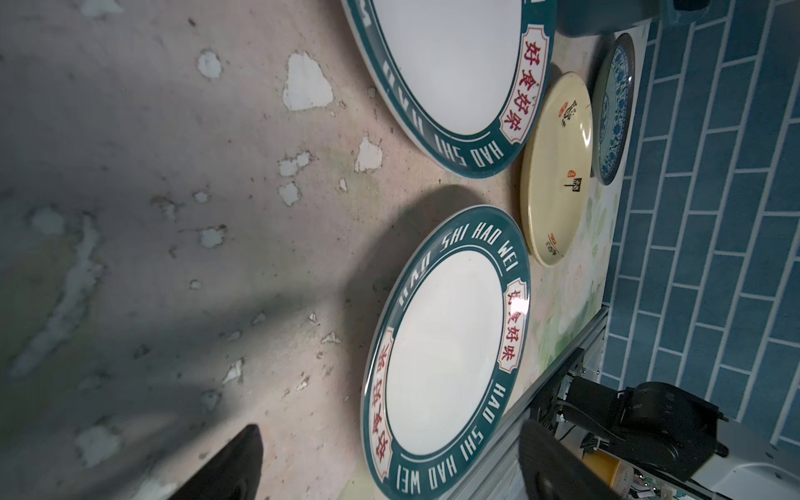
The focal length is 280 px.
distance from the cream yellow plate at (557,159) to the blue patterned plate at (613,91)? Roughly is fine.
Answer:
0.19 m
